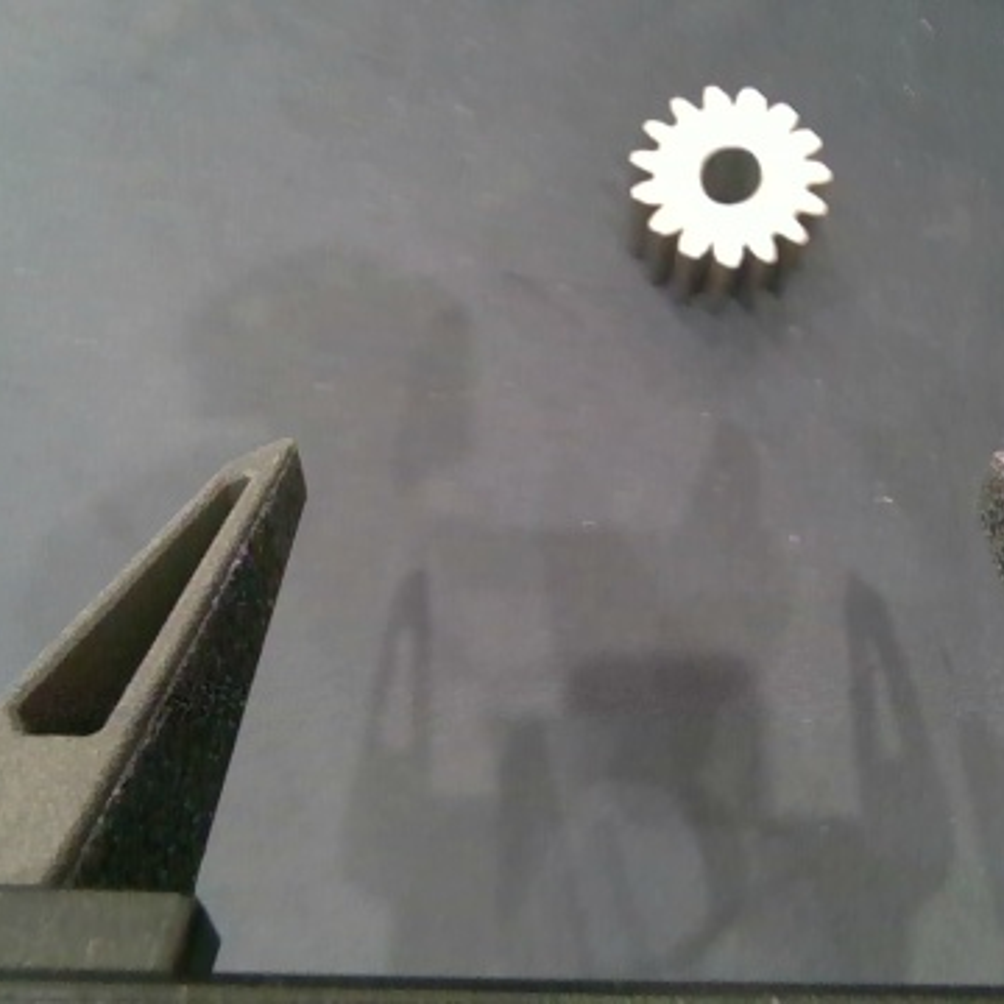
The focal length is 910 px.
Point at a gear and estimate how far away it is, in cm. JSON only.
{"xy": [723, 196], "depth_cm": 21.4}
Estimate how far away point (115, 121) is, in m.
0.232
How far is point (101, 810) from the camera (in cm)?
7.1
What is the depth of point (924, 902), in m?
0.195
